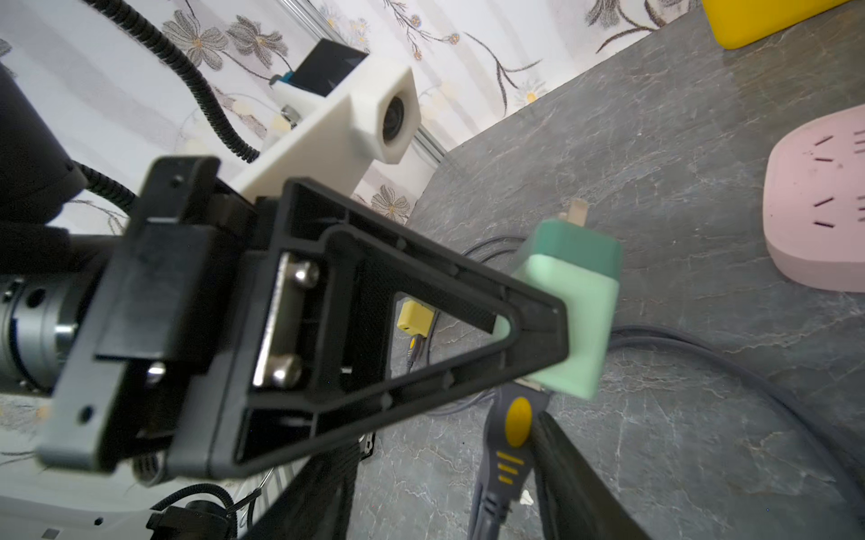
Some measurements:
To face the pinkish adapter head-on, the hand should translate 19 cm to the right and 3 cm up.
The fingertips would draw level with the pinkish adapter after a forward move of 9 cm.
